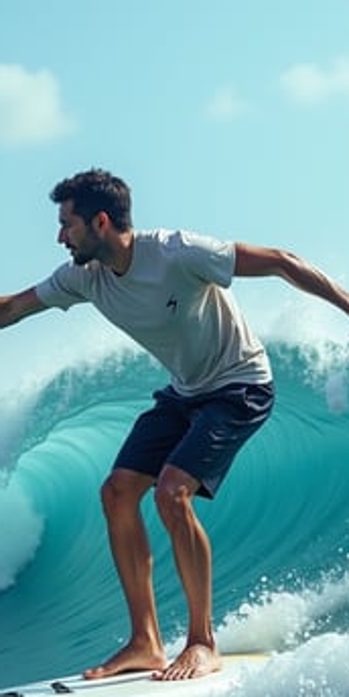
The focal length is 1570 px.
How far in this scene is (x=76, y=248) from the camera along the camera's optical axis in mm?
6147

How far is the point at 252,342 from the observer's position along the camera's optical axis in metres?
6.54

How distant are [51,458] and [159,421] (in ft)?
34.4

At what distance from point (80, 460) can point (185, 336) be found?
10.4 metres

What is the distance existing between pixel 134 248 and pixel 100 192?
10.3 inches

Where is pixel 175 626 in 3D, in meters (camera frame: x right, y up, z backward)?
(0.01, -1.67, -9.35)

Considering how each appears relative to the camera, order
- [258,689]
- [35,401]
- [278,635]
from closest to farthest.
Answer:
[258,689]
[278,635]
[35,401]

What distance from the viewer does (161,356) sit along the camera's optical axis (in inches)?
255

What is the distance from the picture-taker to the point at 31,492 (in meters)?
16.4

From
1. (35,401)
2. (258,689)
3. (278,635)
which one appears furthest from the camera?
(35,401)

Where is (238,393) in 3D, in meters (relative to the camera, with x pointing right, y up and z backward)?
(0.26, -0.18, -6.40)

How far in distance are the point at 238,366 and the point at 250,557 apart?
4.89 metres

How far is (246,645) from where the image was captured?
7.71 metres

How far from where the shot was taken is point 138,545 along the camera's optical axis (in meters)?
6.49

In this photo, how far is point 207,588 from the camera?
247 inches

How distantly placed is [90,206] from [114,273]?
0.98ft

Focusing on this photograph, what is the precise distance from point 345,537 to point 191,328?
4871 millimetres

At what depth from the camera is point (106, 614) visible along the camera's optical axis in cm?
1074

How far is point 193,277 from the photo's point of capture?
20.3 feet

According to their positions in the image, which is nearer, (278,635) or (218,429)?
(218,429)

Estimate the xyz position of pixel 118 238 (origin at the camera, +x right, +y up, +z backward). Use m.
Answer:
(-0.22, 0.43, -6.15)

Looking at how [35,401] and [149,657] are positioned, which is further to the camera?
[35,401]

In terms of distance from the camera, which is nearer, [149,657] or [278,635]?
[149,657]
